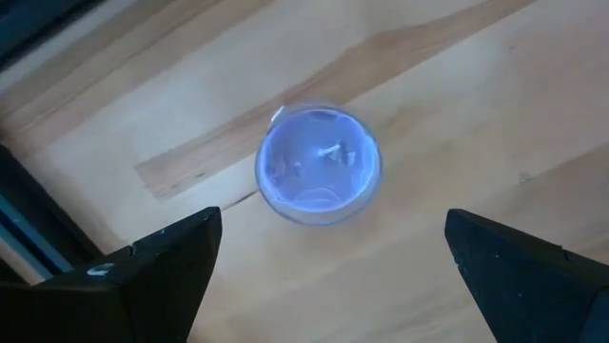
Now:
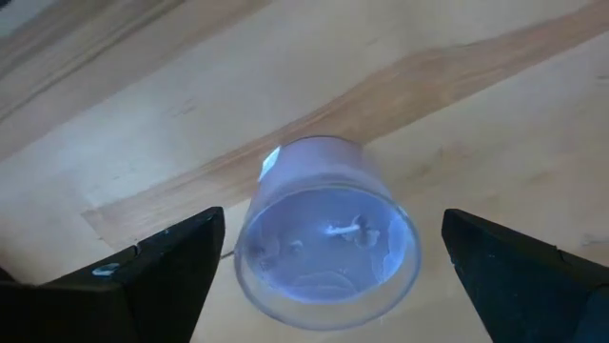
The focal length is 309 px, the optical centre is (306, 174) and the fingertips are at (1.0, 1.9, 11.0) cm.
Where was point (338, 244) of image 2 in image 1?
[326, 164]
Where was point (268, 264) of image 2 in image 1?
[277, 182]
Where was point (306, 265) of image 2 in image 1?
[305, 182]
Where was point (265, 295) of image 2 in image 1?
[278, 205]
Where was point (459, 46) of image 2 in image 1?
[407, 27]
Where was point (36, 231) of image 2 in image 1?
[98, 182]
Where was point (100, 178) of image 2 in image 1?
[150, 136]
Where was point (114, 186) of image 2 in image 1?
[161, 142]
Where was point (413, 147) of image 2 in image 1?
[381, 104]
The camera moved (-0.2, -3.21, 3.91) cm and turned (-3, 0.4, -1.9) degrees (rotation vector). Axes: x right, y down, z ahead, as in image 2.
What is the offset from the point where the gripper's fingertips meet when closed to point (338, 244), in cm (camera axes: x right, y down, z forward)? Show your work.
Same point in image 1: (326, 164)
Lens distortion: small
With the camera's turn undone = (326, 164) rotated by (3, -0.4, 1.9) degrees = (324, 148)
Disparity in y = 148 - 244 = -96 px
Pixels from centre = 148 - 174 = -26 px
Depth = (focal length * move down - pixels from centre * move ahead) / disparity = (309 * (-3.21) - (-26) * 3.91) / (-96) = (-991.89 - (-101.66)) / (-96) = -890.23 / (-96) = 9.3 cm
Right of the camera = (x - centre x) * depth / focal length = (338 - 306) * 9.3 / 309 = 1.0 cm
Down from the camera = (y - centre y) * depth / focal length = (244 - 174) * 9.3 / 309 = 2.1 cm
Offset = (right, down, depth) - fingertips = (1.0, 2.1, 9.3) - (1.0, 1.9, 11.0) = (0.0, 0.2, -1.7) cm
Would the fingertips close on that exact spot? yes
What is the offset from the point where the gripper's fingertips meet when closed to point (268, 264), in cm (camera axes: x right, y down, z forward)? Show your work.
Same point in image 1: (277, 182)
Lens distortion: small
With the camera's turn undone = (277, 182) rotated by (3, -0.4, 1.9) degrees = (275, 165)
Disparity in y = 165 - 264 = -99 px
Pixels from centre = 165 - 174 = -9 px
Depth = (focal length * move down - pixels from centre * move ahead) / disparity = (309 * (-3.21) - (-9) * 3.91) / (-99) = (-991.89 - (-35.19)) / (-99) = -956.7 / (-99) = 9.7 cm
Right of the camera = (x - centre x) * depth / focal length = (268 - 306) * 9.7 / 309 = -1.2 cm
Down from the camera = (y - centre y) * depth / focal length = (264 - 174) * 9.7 / 309 = 2.8 cm
Offset = (right, down, depth) - fingertips = (-1.2, 2.8, 9.7) - (1.0, 1.9, 11.0) = (-2.2, 0.9, -1.3) cm
Would the fingertips close on that exact spot? maybe
